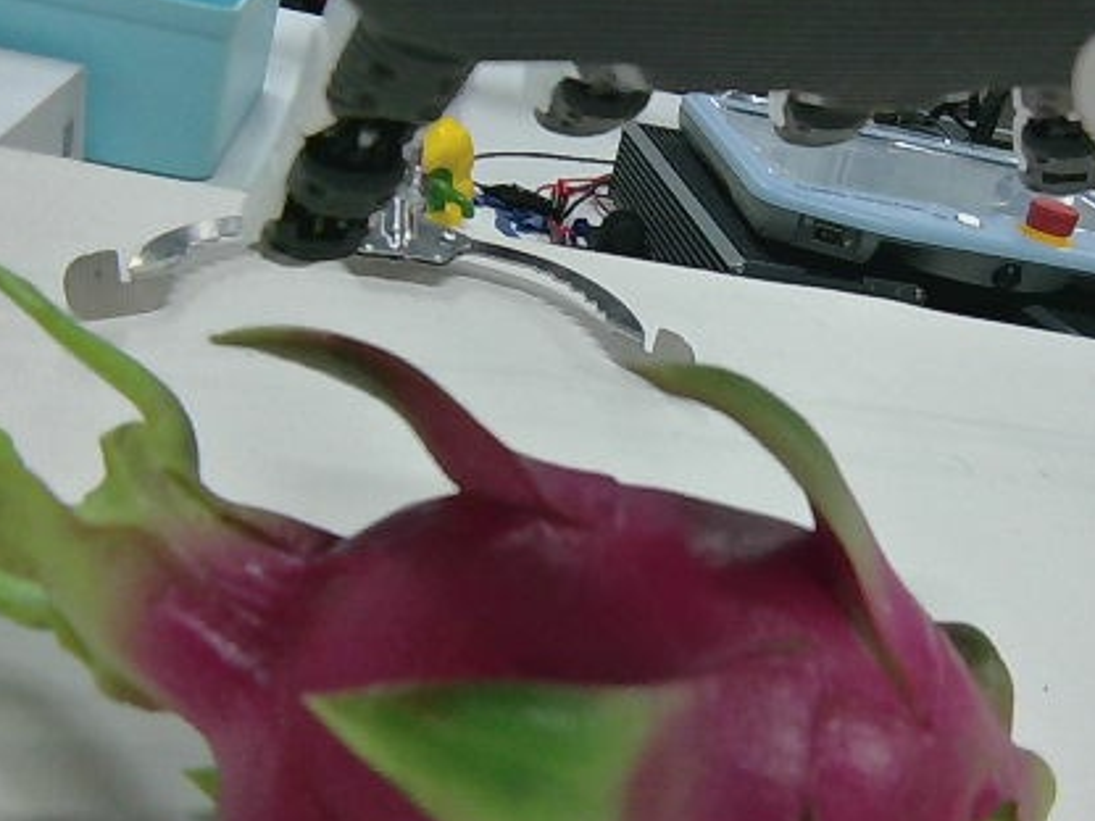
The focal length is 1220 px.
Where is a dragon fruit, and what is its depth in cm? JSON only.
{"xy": [638, 756], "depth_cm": 13.2}
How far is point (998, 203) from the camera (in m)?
0.738
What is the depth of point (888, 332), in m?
0.543
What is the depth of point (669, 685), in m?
0.139
